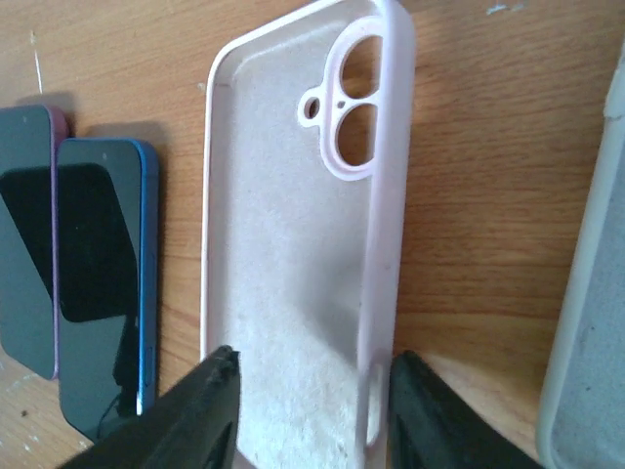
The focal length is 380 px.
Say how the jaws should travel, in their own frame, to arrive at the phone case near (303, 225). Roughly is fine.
Left by 0 centimeters; up by 2 centimeters; forward by 4 centimeters
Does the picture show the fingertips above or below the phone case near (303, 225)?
Below
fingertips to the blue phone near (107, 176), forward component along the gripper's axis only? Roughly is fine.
Approx. 9 centimeters
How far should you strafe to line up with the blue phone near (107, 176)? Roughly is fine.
Left by 9 centimeters
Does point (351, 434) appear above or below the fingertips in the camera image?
Below
